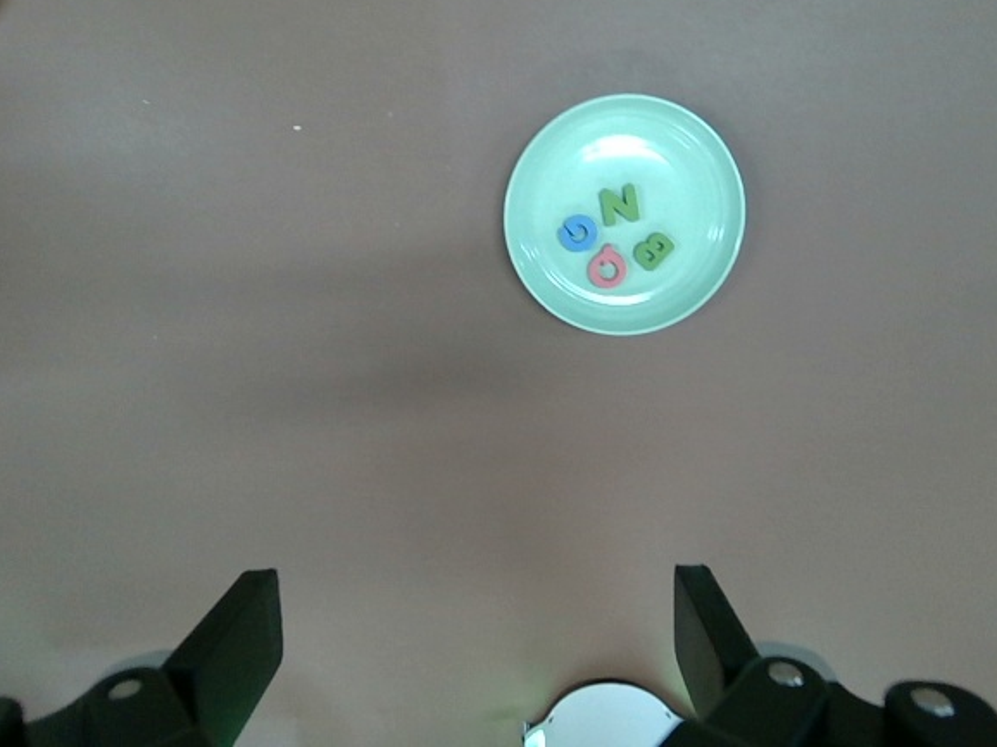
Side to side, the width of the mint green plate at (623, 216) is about 19.9 centimeters.
